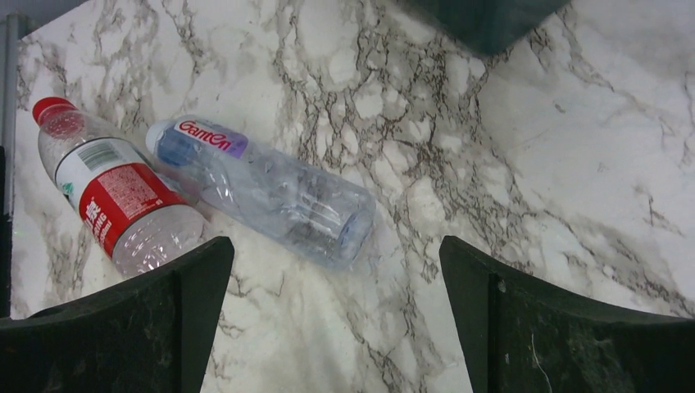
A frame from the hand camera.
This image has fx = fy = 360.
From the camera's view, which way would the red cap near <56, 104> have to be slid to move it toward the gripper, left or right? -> right
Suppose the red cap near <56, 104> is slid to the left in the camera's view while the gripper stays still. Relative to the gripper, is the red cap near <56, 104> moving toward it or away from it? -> away from it
